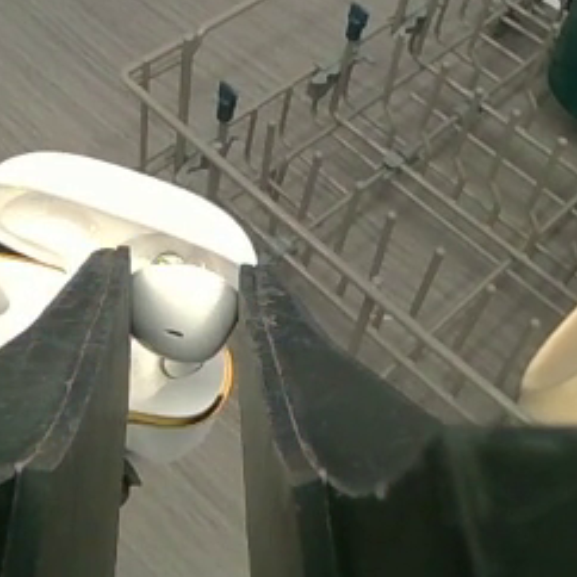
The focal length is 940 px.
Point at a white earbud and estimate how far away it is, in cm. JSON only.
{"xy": [182, 301], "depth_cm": 14.8}
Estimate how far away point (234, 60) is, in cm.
66.1
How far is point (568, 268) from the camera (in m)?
0.541
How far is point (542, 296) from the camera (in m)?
0.526
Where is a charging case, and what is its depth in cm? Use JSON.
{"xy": [56, 206], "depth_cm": 16.4}
